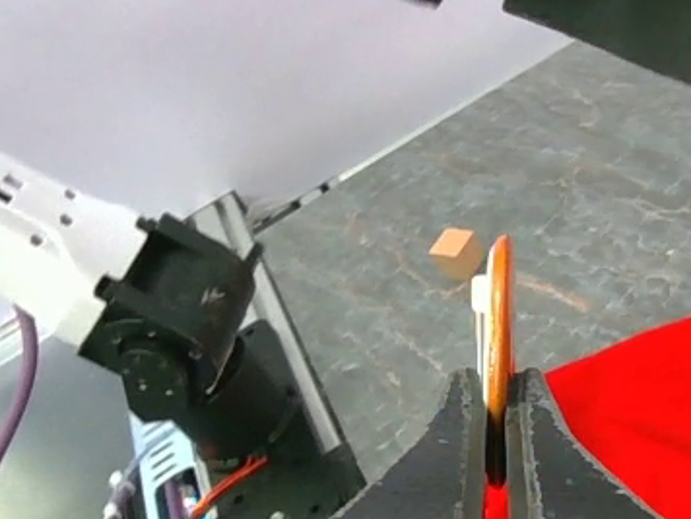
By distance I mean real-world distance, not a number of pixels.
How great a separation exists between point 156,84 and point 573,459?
2.290 ft

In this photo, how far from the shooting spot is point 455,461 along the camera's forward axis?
0.320 feet

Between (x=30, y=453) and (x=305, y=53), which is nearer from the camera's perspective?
(x=30, y=453)

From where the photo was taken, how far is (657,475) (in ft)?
1.252

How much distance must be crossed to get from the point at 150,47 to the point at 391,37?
0.206 meters

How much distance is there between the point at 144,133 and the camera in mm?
767

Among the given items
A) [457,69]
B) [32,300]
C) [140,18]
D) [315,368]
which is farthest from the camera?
[457,69]

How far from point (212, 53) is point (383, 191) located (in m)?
0.189

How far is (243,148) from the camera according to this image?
0.796m

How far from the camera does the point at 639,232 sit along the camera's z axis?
0.521 meters

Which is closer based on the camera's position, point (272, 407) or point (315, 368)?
point (272, 407)

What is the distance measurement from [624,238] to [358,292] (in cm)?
19.6

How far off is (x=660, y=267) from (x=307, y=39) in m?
0.402

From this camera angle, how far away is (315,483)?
1.604 feet

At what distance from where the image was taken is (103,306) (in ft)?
1.437

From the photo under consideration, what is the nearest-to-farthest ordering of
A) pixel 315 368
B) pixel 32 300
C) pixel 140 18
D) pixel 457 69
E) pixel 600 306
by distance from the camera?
1. pixel 32 300
2. pixel 600 306
3. pixel 315 368
4. pixel 140 18
5. pixel 457 69

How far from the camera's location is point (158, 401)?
46.9cm

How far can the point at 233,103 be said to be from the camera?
774 mm

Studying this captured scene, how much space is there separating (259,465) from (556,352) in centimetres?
19.1

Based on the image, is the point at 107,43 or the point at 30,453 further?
the point at 107,43

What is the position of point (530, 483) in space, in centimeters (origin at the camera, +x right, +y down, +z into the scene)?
(2.1, 2.5, 9.0)

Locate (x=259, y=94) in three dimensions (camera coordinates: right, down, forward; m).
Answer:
(-0.071, -0.145, 0.774)

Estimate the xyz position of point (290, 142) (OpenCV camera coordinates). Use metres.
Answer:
(-0.046, -0.107, 0.805)
